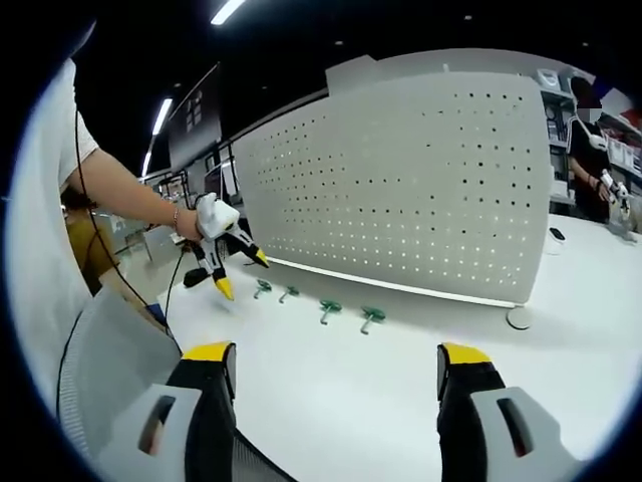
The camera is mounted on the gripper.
Which object has the greater depth, the spot at (319, 92) or the spot at (304, 153)?
The spot at (319, 92).
Are the camera and the spot at (382, 102) less than 200 millimeters apart? Reply YES or NO.
NO.
What's the camera's distance to the spot at (358, 186)?
361 millimeters.
Tell me the distance between the camera and the spot at (213, 288).
499 millimeters.
Check which of the spot at (350, 415) and the spot at (389, 356) is farther from the camera.
The spot at (389, 356).
